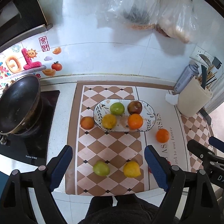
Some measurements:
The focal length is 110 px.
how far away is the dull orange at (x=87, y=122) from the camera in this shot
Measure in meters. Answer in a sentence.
The depth of the dull orange at (x=87, y=122) is 0.396 m.
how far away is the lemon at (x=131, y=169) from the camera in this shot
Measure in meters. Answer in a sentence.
The depth of the lemon at (x=131, y=169) is 0.316 m.
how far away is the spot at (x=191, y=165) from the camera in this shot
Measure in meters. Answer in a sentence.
The depth of the spot at (x=191, y=165) is 0.372 m.
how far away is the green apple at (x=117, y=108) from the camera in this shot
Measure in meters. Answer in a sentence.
The depth of the green apple at (x=117, y=108) is 0.430 m.
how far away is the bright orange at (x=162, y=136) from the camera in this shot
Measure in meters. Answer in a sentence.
The depth of the bright orange at (x=162, y=136) is 0.399 m.
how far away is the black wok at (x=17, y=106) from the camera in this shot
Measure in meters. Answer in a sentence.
The depth of the black wok at (x=17, y=106) is 0.385 m.
